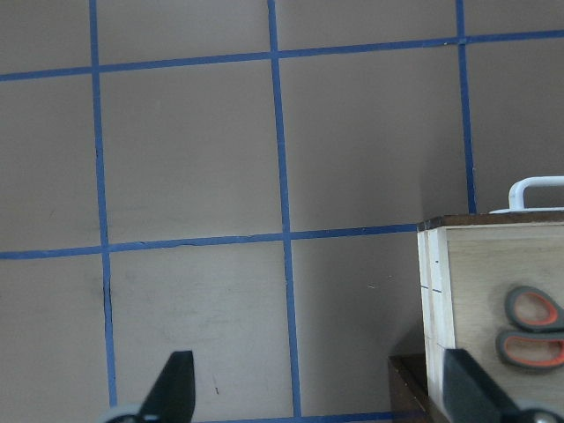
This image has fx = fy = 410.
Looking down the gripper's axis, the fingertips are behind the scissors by 0.225 m.
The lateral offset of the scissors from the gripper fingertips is 0.230 m to the right.
